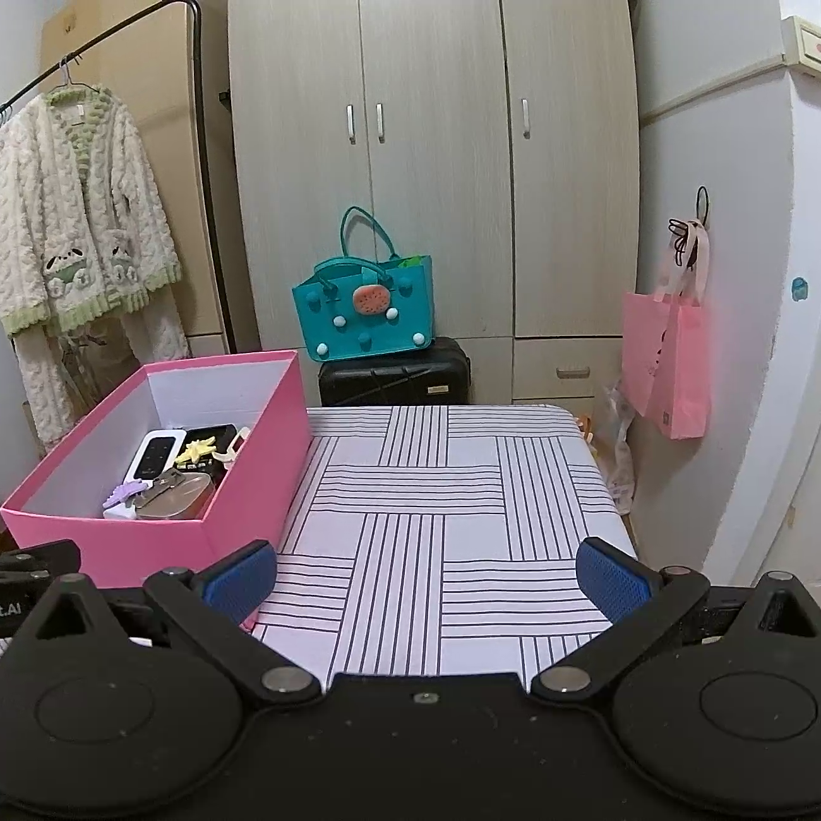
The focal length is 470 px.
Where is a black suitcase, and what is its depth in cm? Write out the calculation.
Pixel: (396, 375)
Endpoints: (319, 373), (470, 370)
Size in pixels = sqrt((470 - 319)**2 + (373 - 370)**2) = 151 px
Real size ~ 35.9 cm
Depth = focal length * real size / size in pixels = 470 * 35.9 / 151 = 111.7 cm
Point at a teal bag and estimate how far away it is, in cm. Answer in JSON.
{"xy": [364, 307], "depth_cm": 101.3}
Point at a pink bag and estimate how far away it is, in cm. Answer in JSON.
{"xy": [668, 360], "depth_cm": 82.8}
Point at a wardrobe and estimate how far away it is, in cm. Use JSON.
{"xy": [431, 158], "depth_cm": 101.9}
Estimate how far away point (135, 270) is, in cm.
109.1
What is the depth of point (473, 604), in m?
0.335
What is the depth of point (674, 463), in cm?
98.0
